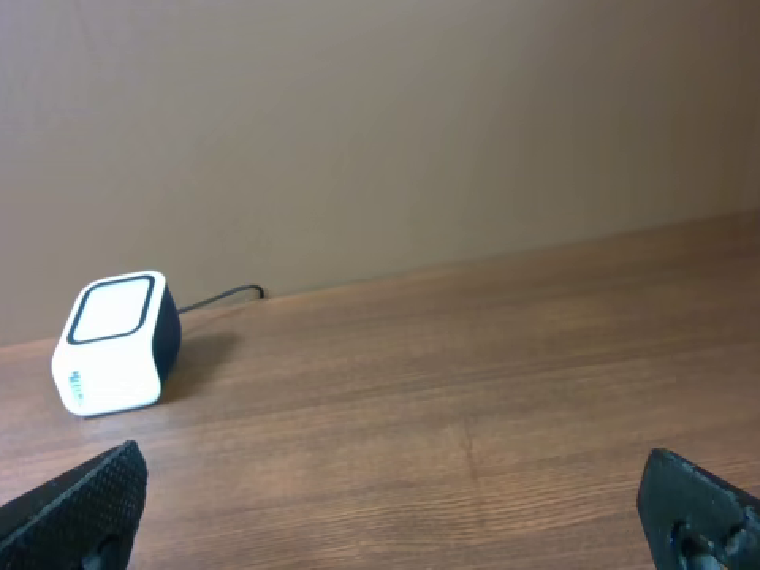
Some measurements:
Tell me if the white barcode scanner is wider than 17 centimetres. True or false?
false
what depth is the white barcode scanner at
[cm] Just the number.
44.3
